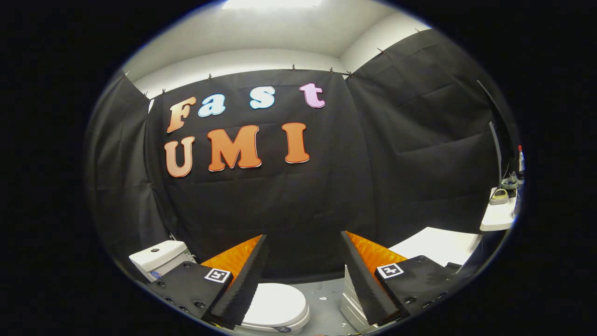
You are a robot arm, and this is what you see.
How distant is the spot at pixel x=255, y=203 from the spot at pixel x=197, y=254?
A) 786 mm
B) 357 mm
Answer: A
the depth at the spot at pixel x=255, y=203?
A) 3405 mm
B) 1839 mm
C) 994 mm
D) 6302 mm
Answer: C
The spot at pixel x=264, y=108 — depth?
A) 2175 mm
B) 1065 mm
Answer: B
